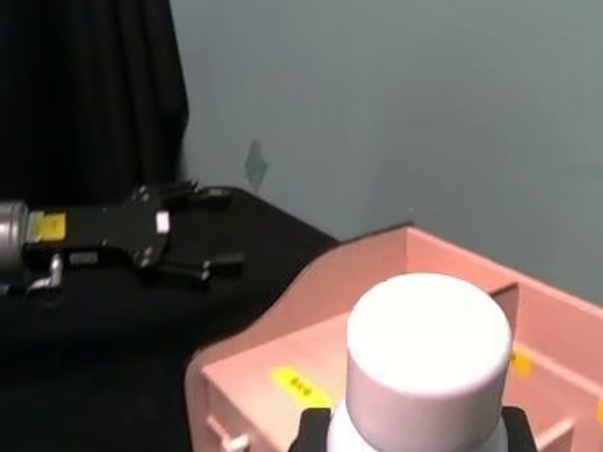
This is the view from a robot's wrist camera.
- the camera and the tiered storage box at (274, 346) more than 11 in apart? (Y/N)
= Y
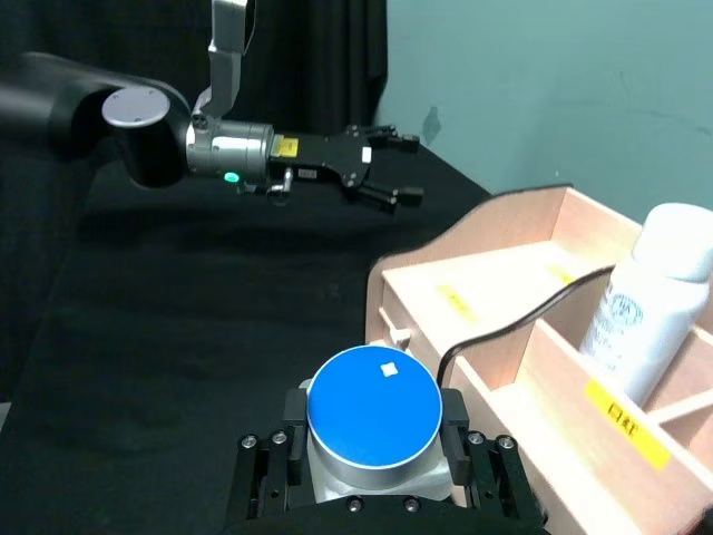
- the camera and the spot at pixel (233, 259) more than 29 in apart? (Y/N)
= N
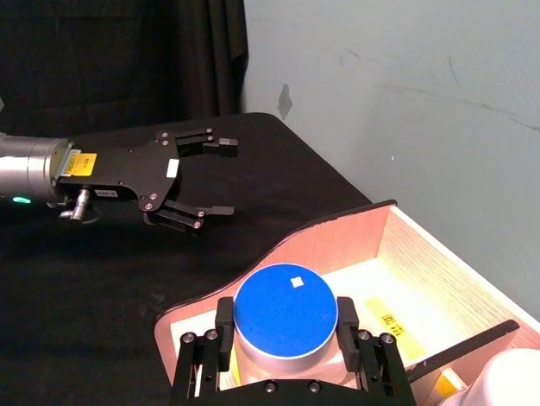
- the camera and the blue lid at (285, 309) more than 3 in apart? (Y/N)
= Y
